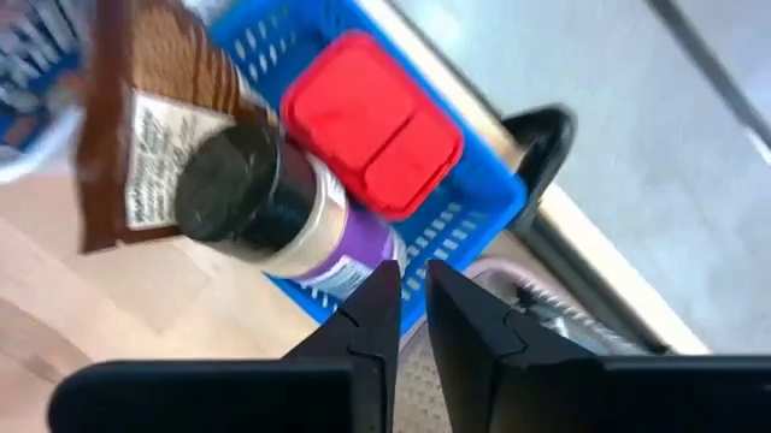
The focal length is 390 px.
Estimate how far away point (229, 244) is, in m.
0.119
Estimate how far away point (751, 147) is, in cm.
133.8
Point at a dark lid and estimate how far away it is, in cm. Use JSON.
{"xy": [260, 197], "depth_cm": 11.5}
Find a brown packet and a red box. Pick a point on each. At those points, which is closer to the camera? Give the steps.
Brown packet: pixel (152, 114), depth ≈ 10.7 cm
Red box: pixel (370, 126), depth ≈ 14.8 cm
Depths: 10.7 < 14.8
Closer to the camera: brown packet
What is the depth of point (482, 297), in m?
0.080
